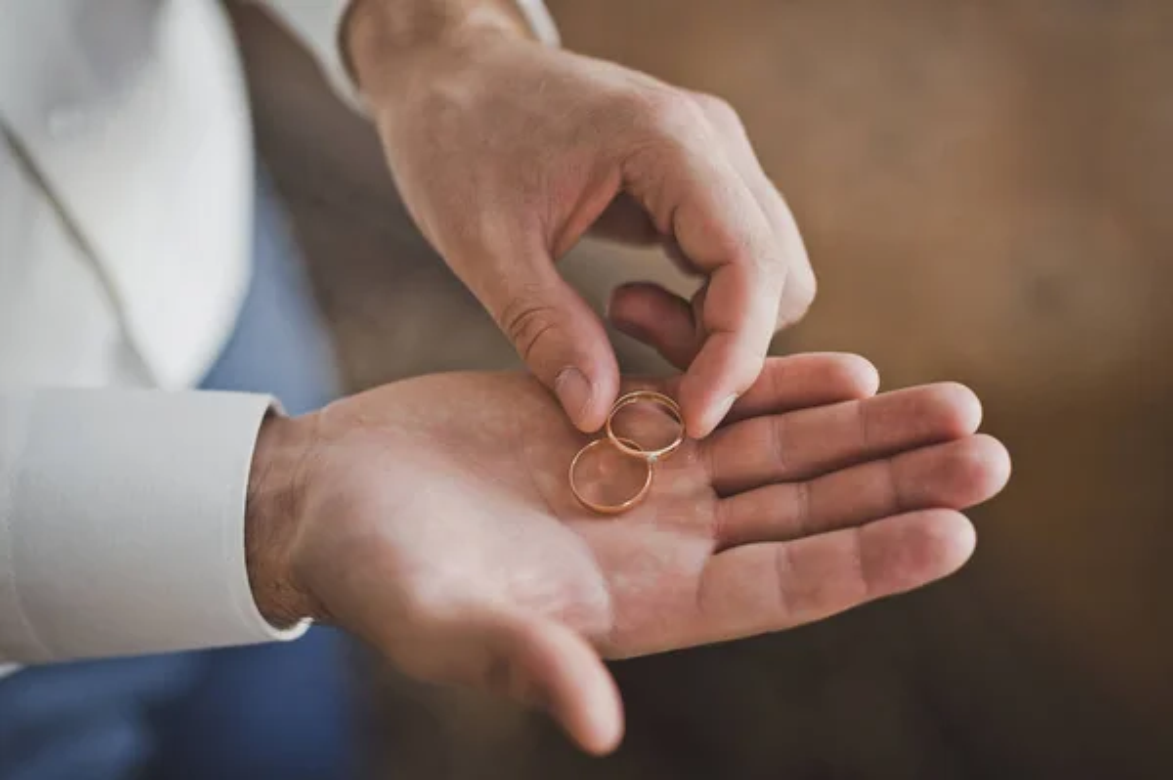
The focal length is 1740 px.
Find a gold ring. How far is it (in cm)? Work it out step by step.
Location: (608, 507)
Opposite edges: (571, 464), (642, 499)
Size in pixels = √((642 − 571)² + (499 − 464)²) = 79 px
True size ≈ 2.0 cm
Depth = focal length × true size ÷ size in pixels = 1740 × 2.0 ÷ 79 = 44.1 cm
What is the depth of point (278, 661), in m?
0.523
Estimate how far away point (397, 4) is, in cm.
51.7
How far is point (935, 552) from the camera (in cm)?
40.7
